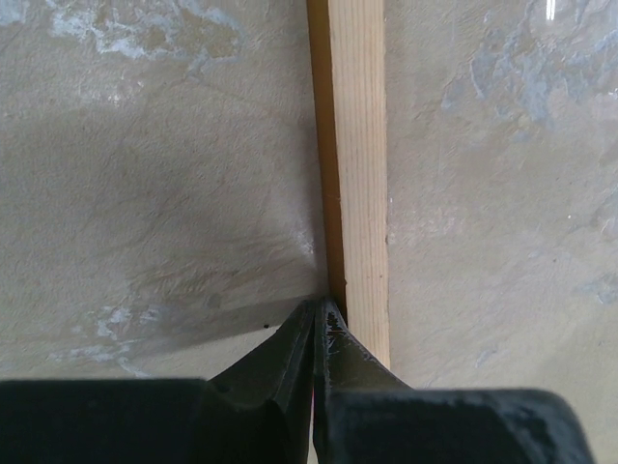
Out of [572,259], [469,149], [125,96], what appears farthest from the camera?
[572,259]

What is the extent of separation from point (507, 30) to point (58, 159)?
0.461ft

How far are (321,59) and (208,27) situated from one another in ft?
0.102

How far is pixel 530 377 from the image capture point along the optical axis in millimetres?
198

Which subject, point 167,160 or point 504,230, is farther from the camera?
point 504,230

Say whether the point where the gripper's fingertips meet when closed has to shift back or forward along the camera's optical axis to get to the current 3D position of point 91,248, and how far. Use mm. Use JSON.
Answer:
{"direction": "back", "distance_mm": 22}

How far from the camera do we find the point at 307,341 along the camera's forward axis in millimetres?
102

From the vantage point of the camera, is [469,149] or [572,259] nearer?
[469,149]

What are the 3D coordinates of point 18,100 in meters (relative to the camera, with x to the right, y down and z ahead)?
(-0.072, -0.033, 0.108)

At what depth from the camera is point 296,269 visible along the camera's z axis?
14.4 centimetres

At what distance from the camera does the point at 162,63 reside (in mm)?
112

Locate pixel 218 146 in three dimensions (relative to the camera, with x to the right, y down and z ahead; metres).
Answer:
(-0.026, -0.025, 0.124)

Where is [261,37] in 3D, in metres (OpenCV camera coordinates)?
(-0.013, -0.054, 0.116)

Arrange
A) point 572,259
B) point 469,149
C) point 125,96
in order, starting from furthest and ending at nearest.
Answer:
point 572,259 > point 469,149 > point 125,96

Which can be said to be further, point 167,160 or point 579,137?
point 579,137

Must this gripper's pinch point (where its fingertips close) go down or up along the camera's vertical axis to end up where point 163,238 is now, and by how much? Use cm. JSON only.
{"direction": "up", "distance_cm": 2.5}

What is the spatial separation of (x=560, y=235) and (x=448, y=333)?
0.063 m

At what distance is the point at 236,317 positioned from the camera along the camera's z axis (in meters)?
0.146

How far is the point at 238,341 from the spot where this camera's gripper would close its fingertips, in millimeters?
31

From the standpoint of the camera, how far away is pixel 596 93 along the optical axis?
0.148 m

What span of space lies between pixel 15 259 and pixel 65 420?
4.35 inches

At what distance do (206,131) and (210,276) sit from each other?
1.83 inches

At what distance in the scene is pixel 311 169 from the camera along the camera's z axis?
0.133m

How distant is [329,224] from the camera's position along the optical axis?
13.9cm

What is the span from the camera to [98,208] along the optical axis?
0.122 meters

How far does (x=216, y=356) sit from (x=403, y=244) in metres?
0.078

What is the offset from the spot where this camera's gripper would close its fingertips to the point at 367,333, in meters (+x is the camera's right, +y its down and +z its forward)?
(0.018, 0.011, 0.003)
